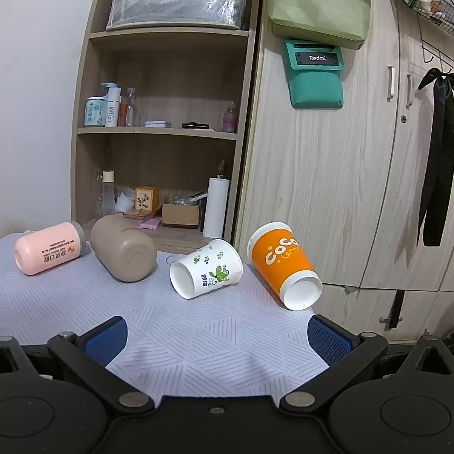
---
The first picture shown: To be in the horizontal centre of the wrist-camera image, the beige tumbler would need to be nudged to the right.
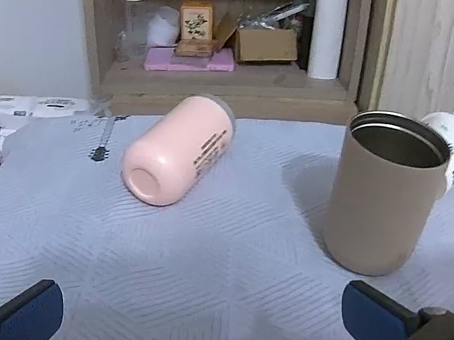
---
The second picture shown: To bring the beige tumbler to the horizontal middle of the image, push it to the left.
